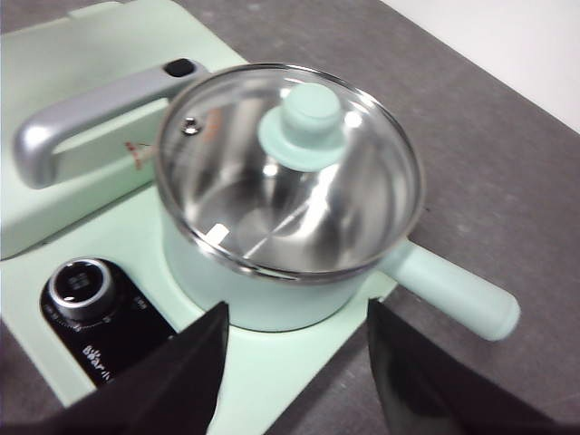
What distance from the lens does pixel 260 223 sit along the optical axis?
300 mm

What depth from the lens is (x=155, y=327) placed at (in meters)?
0.256

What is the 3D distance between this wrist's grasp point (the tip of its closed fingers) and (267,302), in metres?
0.107

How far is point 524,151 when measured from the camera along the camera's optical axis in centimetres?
52.8

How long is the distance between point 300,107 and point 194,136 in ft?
0.260

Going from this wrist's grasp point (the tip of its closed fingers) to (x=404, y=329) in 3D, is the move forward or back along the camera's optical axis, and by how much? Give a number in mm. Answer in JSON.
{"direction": "back", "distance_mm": 23}

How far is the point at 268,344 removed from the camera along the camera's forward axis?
0.267 metres

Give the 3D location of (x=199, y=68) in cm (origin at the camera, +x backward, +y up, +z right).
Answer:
(-29.4, 10.6, -7.0)

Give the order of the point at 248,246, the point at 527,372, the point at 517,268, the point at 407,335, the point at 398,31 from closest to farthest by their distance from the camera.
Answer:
the point at 407,335
the point at 248,246
the point at 527,372
the point at 517,268
the point at 398,31

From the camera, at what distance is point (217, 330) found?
0.343 feet

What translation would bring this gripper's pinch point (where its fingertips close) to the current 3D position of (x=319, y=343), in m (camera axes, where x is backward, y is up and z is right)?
(-0.152, -0.056, 0.014)

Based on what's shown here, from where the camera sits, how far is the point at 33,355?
0.236 m

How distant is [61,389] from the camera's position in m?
0.229

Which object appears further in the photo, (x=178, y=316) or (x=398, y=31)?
(x=398, y=31)

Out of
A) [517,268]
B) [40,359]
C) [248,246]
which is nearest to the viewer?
[40,359]

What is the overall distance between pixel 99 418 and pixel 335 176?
8.97 inches

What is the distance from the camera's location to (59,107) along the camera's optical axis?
0.247 metres

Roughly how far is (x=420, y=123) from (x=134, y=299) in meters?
0.403

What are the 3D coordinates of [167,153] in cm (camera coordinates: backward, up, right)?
(-23.2, 3.6, -7.4)

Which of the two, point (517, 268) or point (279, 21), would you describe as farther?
point (279, 21)

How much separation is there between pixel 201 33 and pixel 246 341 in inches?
10.88

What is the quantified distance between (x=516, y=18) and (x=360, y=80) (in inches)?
9.16

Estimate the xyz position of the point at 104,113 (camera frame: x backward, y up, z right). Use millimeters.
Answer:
(-257, 64, -120)

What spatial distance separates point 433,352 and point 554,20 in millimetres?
604

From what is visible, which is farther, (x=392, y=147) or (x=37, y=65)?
(x=37, y=65)

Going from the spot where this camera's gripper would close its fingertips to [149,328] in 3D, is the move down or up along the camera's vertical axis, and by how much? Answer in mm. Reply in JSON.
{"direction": "down", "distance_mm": 40}

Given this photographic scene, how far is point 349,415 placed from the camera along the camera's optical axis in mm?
308
